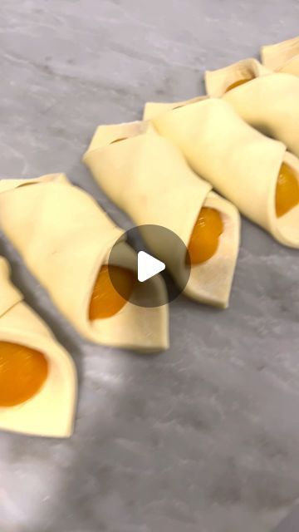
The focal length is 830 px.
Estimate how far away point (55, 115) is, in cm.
51.2
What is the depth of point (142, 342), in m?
0.415
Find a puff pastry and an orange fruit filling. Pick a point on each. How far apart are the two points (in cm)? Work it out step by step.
Puff pastry: at (164, 202), depth ≈ 44.1 cm
Orange fruit filling: at (205, 235), depth ≈ 43.6 cm
Offset in the image plane ≈ 2.8 cm
Depth offset = 44.1 − 43.6 = 0.5 cm
Distance = √(offset in the image plane² + depth offset²) = √(2.8² + 0.5²) = 2.8 cm
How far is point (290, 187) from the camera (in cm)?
45.4
